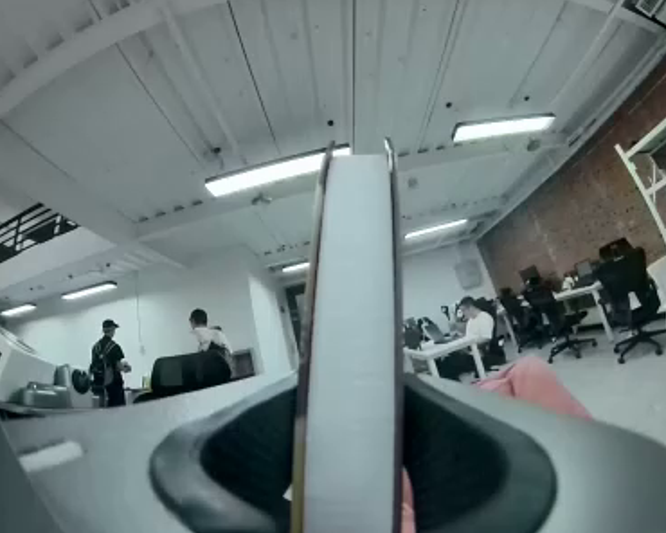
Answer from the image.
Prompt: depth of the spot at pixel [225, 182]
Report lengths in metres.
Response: 2.044 metres

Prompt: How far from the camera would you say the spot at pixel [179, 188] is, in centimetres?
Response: 256.3 centimetres

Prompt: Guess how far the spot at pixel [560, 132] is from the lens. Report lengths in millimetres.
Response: 2867 millimetres

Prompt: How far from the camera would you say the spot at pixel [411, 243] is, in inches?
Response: 194.8 inches

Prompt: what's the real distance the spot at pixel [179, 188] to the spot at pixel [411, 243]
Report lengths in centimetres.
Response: 391.7 centimetres

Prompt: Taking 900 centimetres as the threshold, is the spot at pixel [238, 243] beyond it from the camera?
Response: no

